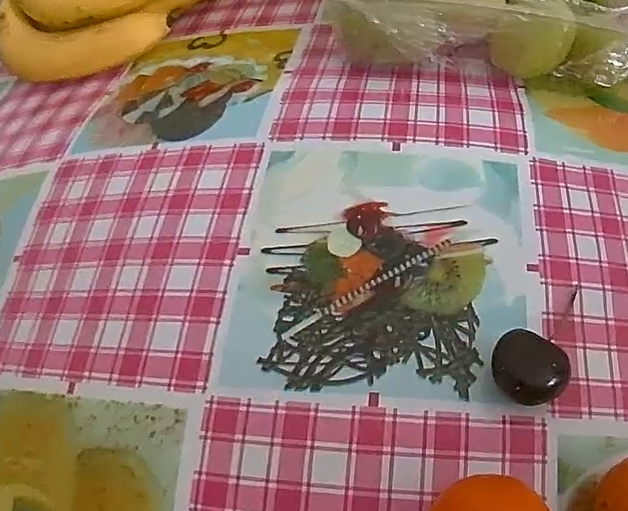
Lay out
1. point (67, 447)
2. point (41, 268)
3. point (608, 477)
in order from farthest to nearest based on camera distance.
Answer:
point (41, 268) > point (67, 447) > point (608, 477)

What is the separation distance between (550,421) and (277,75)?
0.233m

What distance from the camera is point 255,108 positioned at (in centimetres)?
27.0

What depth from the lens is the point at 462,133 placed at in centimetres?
24.1

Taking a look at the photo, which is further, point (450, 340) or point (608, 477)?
point (450, 340)

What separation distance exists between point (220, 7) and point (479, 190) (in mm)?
259

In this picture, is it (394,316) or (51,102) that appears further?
(51,102)

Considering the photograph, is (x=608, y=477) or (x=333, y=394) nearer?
(x=608, y=477)

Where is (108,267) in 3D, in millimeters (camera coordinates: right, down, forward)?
(-96, 2, 227)

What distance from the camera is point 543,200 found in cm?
21.6

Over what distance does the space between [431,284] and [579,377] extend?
6.8cm

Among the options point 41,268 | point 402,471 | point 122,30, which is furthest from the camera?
point 122,30

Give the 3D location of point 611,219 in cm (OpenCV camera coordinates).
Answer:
(13.2, -2.2, 20.6)

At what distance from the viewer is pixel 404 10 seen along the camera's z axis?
0.232m

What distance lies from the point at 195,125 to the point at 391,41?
11.0 cm

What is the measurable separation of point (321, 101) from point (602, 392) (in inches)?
7.70

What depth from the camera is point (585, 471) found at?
0.489 feet

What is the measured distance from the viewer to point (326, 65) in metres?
0.293

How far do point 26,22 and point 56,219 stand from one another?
0.204 m

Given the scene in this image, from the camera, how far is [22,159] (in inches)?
11.37

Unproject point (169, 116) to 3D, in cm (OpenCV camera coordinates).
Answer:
(-8.3, -8.1, 28.0)

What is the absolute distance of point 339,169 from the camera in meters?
0.237

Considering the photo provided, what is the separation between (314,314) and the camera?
198 mm
